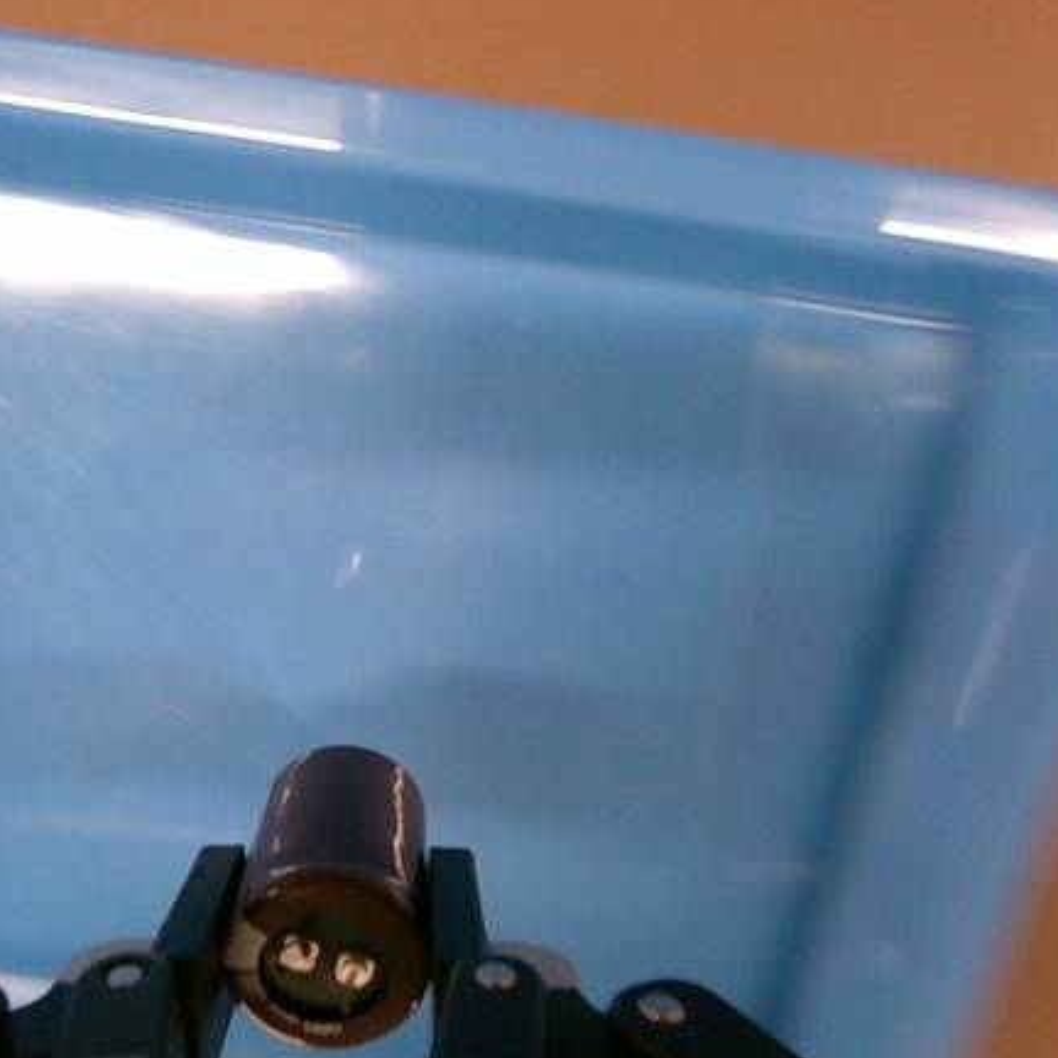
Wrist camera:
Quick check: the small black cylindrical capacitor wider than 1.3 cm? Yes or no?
yes
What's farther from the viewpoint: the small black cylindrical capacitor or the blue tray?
the blue tray
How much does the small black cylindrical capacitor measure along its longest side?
5.0 cm
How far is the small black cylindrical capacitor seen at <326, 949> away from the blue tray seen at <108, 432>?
12.9 cm
